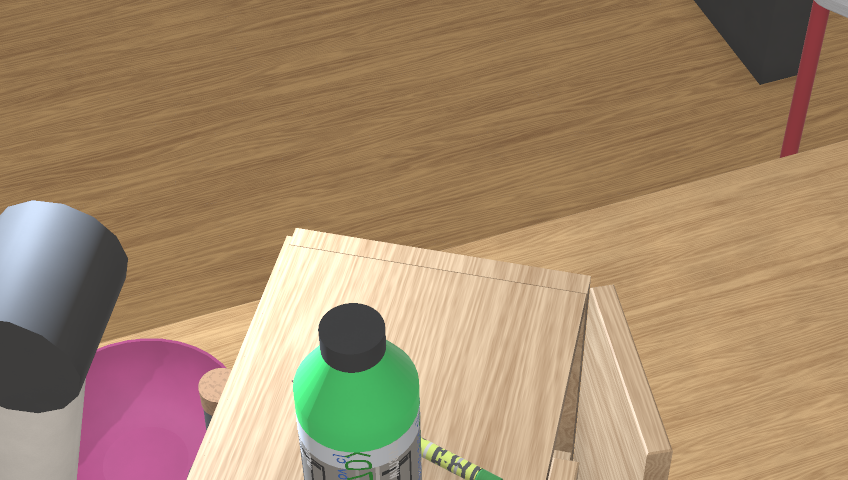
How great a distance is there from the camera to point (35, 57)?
9.671ft

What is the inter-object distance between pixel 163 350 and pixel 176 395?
0.044 metres

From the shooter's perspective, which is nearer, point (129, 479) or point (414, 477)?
point (414, 477)

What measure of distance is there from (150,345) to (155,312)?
1122mm

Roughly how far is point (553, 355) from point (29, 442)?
316mm

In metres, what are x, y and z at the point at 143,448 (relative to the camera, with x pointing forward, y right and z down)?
(1.374, -0.254, 0.189)

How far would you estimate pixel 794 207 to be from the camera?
1.577 m

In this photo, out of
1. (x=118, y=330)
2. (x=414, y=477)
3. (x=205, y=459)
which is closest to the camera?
(x=414, y=477)

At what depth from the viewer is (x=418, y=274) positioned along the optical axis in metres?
0.876

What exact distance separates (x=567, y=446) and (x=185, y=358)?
1.708 feet

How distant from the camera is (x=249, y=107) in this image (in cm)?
283.8

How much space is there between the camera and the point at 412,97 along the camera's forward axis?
112.22 inches

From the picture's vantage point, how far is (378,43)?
296.1 cm

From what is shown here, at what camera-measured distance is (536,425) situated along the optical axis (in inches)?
31.54

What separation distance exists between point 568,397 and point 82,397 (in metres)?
0.295

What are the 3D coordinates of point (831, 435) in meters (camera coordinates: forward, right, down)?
(1.378, 0.370, 0.178)

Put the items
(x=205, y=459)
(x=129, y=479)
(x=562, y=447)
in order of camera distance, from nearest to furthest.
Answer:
(x=205, y=459) < (x=562, y=447) < (x=129, y=479)

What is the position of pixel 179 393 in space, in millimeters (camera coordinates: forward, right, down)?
(1398, -226, 142)

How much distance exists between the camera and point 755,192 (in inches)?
62.70

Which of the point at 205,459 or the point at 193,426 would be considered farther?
the point at 193,426

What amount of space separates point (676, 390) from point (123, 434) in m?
0.513

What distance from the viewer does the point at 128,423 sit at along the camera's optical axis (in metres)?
1.392

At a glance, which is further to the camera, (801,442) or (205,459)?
(801,442)
